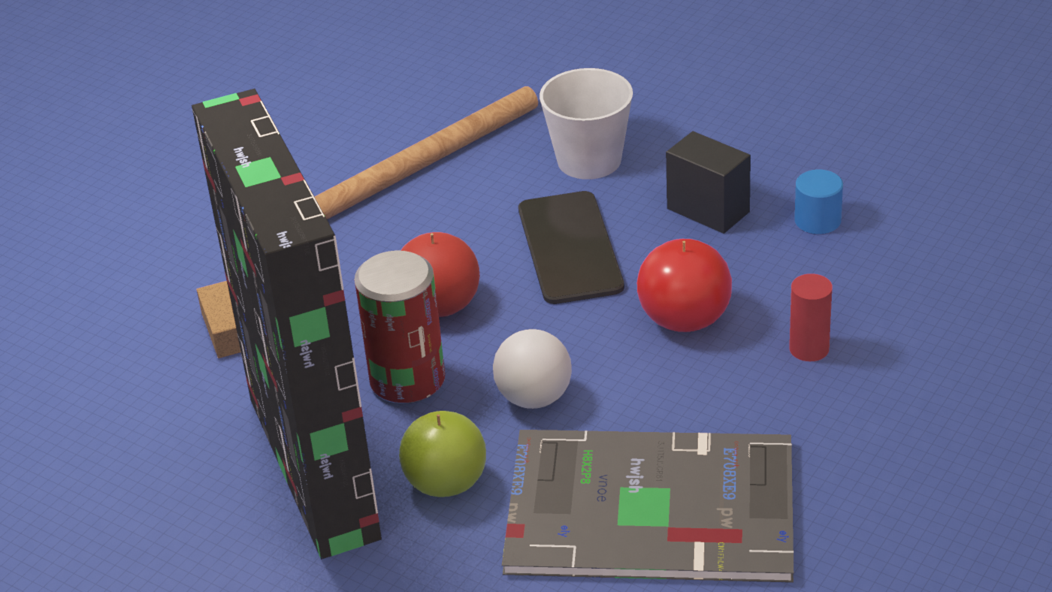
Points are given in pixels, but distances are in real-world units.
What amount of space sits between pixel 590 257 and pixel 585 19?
42.8 centimetres

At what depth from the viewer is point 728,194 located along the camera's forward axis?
1.842m

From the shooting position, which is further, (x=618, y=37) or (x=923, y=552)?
(x=618, y=37)

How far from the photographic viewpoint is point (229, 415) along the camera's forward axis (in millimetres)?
1713

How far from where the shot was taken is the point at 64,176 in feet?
6.568

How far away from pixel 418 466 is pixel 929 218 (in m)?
0.581

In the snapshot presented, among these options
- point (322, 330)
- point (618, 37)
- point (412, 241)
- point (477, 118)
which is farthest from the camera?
point (618, 37)

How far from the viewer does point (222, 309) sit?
69.96 inches

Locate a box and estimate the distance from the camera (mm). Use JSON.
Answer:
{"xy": [290, 319], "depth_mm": 1421}

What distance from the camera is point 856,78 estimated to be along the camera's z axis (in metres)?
2.053

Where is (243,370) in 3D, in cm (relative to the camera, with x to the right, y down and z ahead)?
(-24.9, 6.6, 175.7)

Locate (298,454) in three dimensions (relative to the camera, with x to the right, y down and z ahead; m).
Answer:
(-0.173, 0.121, 1.519)

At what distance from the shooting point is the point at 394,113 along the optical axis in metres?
2.054

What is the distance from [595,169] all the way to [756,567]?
0.538 m

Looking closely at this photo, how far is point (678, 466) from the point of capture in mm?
1617

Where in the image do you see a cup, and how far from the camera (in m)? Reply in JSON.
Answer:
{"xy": [587, 120], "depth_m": 1.885}

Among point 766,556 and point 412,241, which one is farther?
point 412,241

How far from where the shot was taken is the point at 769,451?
162.4 cm

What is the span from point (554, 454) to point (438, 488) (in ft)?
0.350
